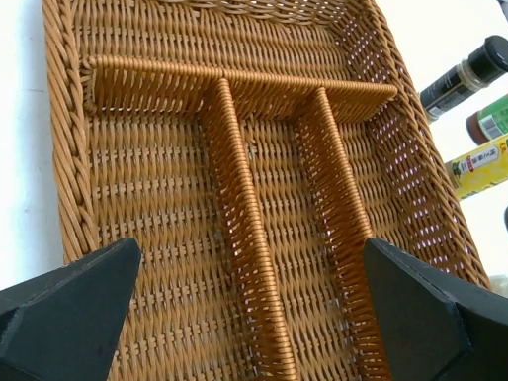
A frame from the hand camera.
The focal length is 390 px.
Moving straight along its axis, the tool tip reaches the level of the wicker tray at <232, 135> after 11.3cm.
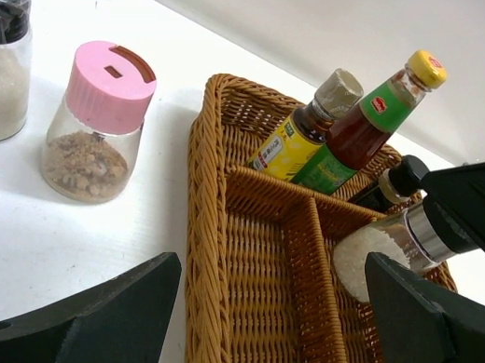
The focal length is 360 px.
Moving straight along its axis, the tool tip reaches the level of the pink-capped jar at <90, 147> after 10.3cm.
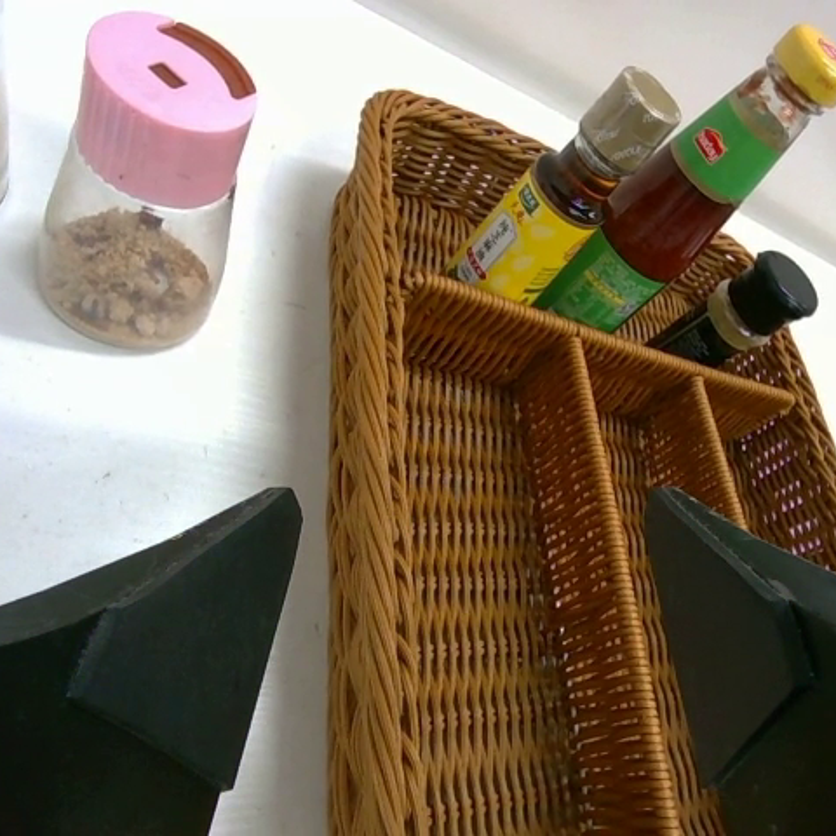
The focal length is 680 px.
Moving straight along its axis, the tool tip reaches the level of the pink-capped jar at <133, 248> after 10.4cm.
